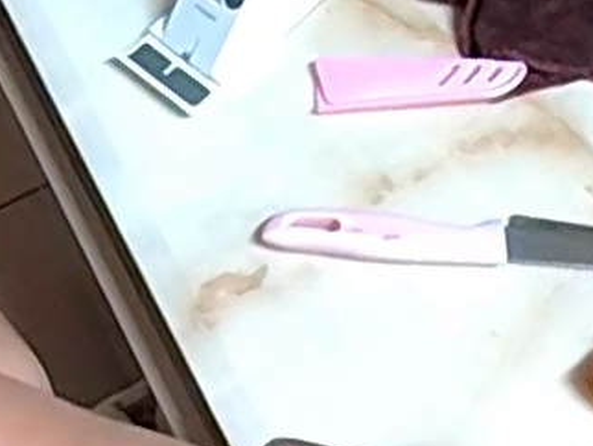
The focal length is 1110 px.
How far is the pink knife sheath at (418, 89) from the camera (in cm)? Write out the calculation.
Edge pixels: (311, 77), (526, 77)
Actual size ~ 10.2 cm
Size in pixels = 526 - 311 = 215 px
Distance from the camera = focal length * actual size / size in pixels = 1110 * 10.2 / 215 = 52.7 cm
